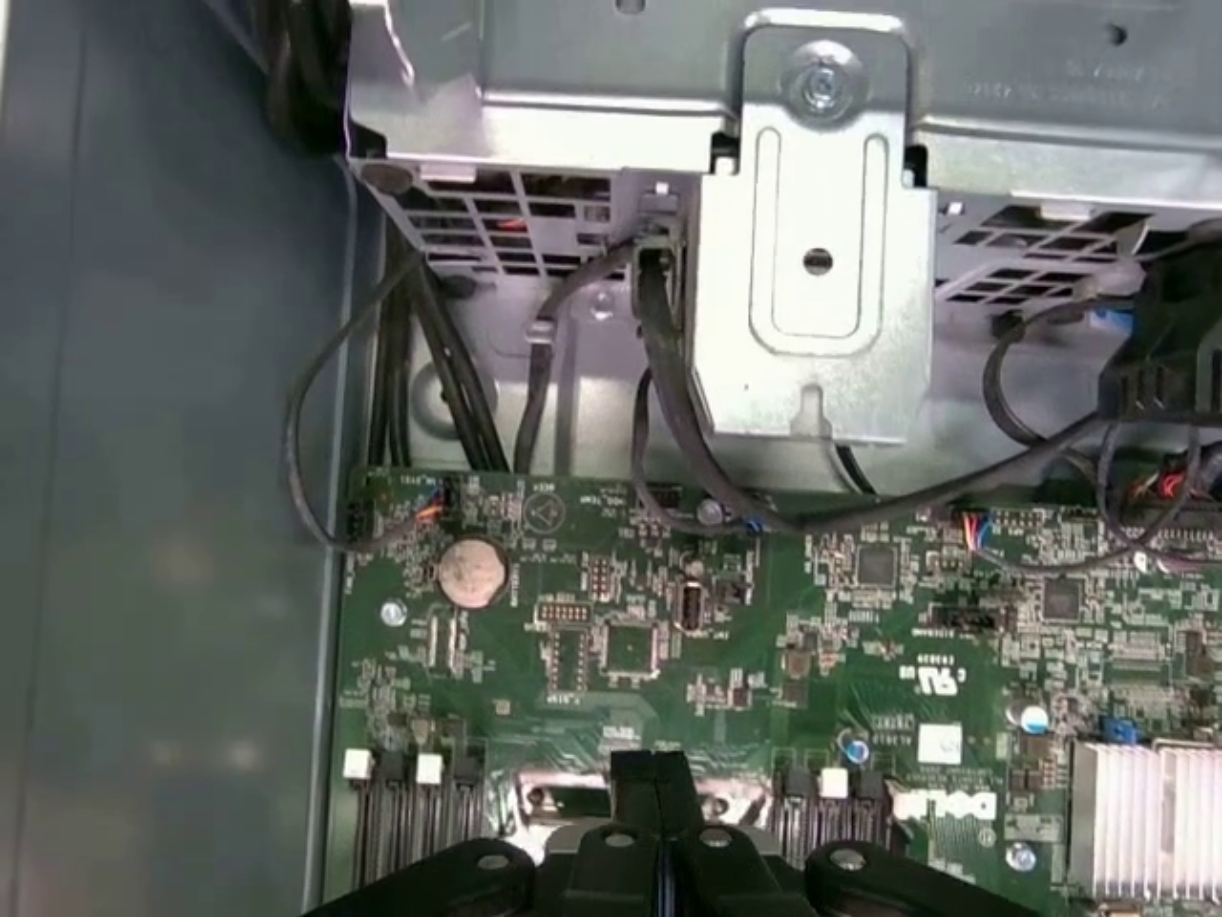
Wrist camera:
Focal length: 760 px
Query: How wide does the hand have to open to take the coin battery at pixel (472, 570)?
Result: 22 mm
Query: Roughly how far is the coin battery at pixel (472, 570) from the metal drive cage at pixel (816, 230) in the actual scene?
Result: 135 mm
